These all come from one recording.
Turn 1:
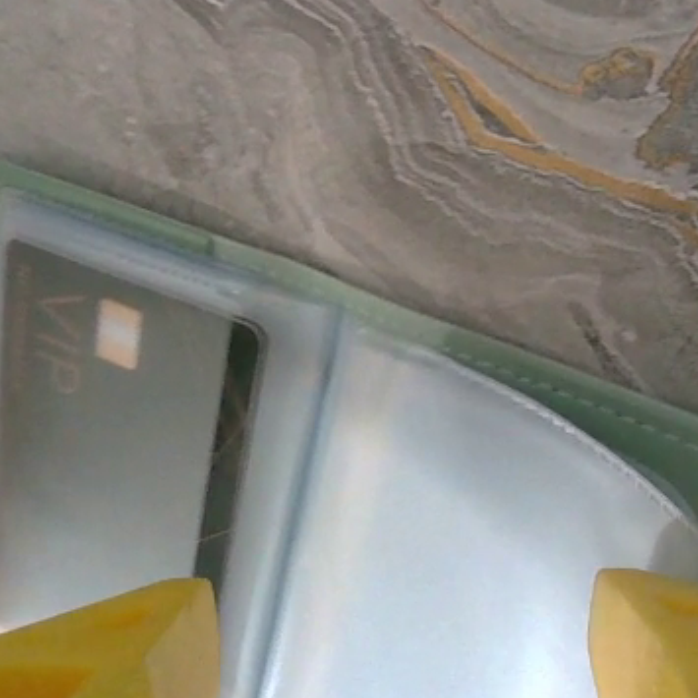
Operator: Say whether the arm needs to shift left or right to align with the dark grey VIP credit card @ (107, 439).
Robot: left
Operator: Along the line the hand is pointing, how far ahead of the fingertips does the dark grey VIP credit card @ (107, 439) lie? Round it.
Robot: about 5 cm
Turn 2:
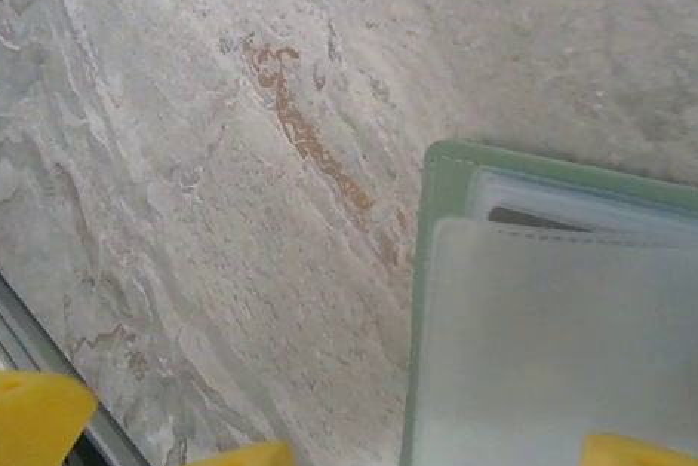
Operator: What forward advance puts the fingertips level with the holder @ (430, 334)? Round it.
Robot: about 5 cm
